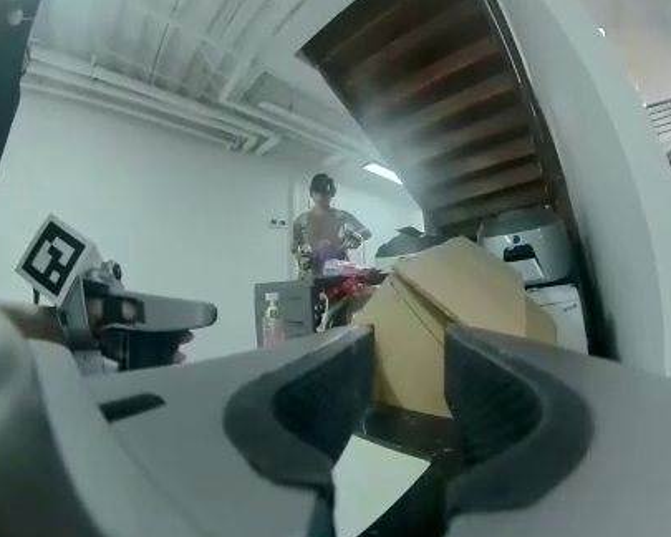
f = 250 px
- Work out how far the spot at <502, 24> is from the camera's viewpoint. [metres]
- 0.826 m
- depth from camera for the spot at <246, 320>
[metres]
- 2.558 m
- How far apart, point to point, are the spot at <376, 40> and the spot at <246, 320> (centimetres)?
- 262.5 cm
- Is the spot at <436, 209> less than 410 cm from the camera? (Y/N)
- Y
